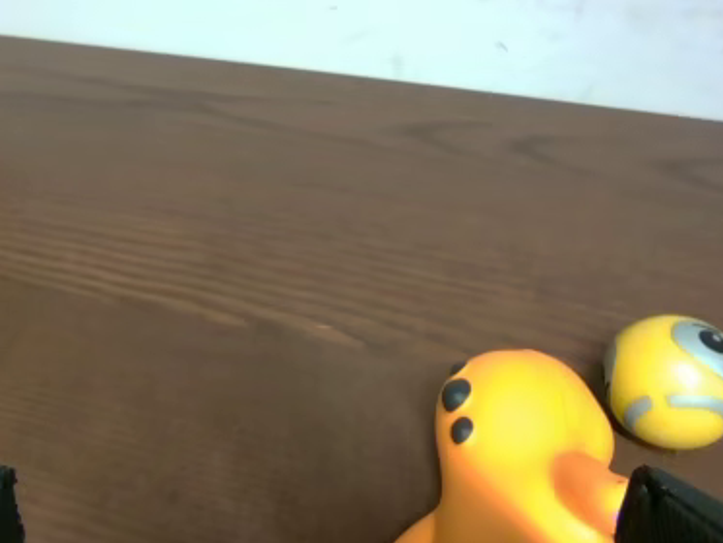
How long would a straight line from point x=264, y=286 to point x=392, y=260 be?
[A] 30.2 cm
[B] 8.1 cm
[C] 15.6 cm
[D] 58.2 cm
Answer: B
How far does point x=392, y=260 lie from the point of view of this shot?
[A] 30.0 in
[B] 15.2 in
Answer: B
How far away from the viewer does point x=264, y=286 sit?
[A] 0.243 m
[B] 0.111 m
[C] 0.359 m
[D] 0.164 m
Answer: C
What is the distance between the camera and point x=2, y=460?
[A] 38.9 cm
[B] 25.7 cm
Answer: B
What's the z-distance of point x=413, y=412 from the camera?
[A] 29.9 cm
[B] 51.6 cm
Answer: A
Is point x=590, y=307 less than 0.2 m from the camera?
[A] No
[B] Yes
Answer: A
